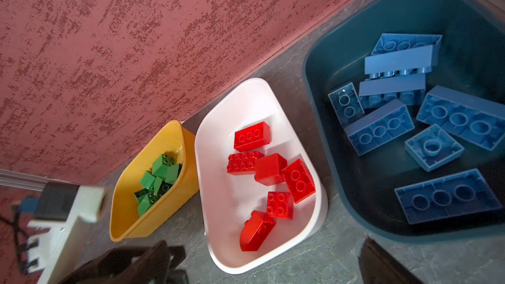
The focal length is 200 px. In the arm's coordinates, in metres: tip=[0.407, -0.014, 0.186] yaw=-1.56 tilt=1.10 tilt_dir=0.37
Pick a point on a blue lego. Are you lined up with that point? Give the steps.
Blue lego: pixel (472, 118)
Spot straight below the gripper: (347, 257)
Gap right in the picture ≈ 0.141 m
Gap up in the picture ≈ 0.101 m
Picture right, in the arm's axes = (cos(yaw), sin(yaw)) = (cos(-1.56), sin(-1.56)) = (0.011, -1.000)
Picture up, in the arm's axes = (-sin(yaw), cos(yaw)) = (1.000, 0.011)
Move = gap right × picture right + gap up × picture up = 0.141 × (0.011, -1.000) + 0.101 × (1.000, 0.011) = (0.103, -0.140) m
Goal = tip + move = (0.407, -0.014) + (0.103, -0.140) = (0.510, -0.154) m
Distance to move = √(0.103² + (-0.140)²) = 0.174 m
Lined up (within 0.02 m)? 0.174 ≥ 0.02, so no
